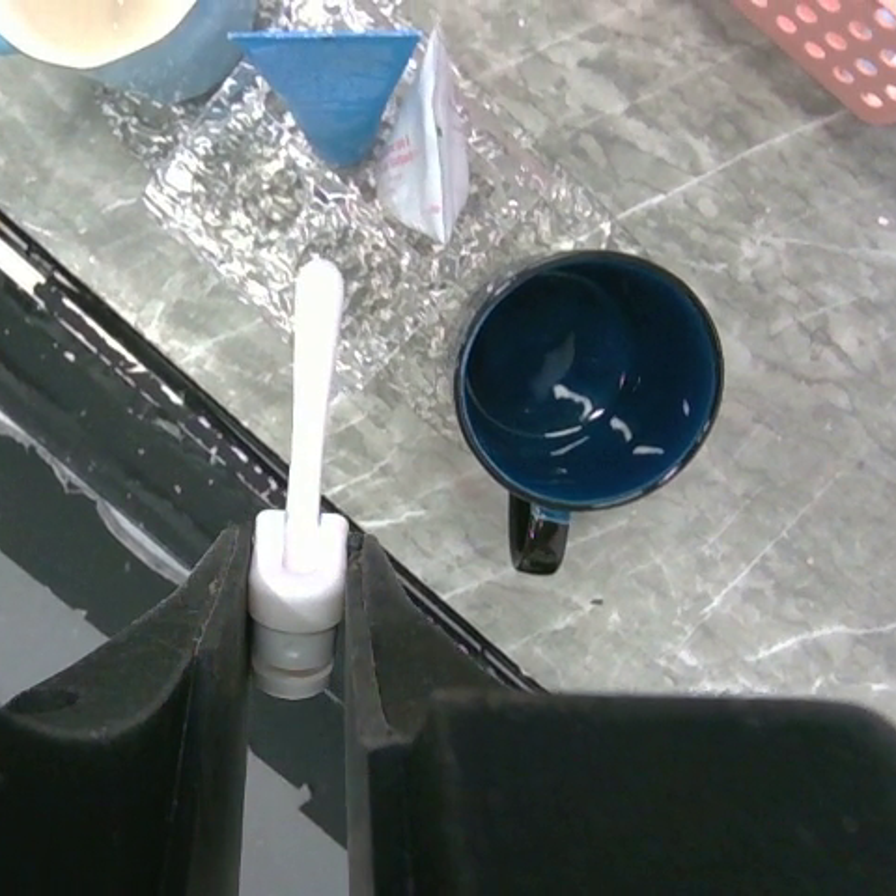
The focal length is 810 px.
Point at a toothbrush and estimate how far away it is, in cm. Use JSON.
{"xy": [299, 536], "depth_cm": 13.2}
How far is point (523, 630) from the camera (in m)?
0.388
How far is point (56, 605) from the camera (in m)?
0.394
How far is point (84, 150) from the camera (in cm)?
34.9
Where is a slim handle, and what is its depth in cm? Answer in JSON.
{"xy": [536, 523], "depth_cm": 29.3}
